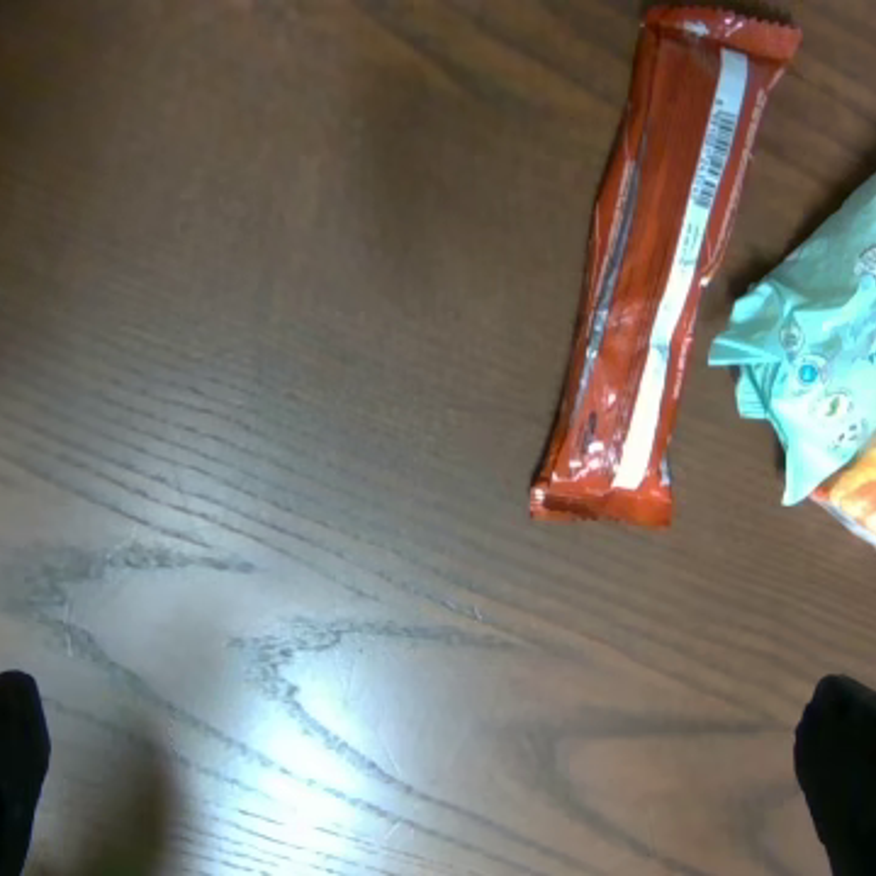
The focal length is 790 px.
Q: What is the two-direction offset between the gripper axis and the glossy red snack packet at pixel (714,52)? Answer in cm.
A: 9.5 cm right; 7.3 cm up.
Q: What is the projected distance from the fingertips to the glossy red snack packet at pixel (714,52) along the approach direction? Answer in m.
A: Roughly 0.212 m.
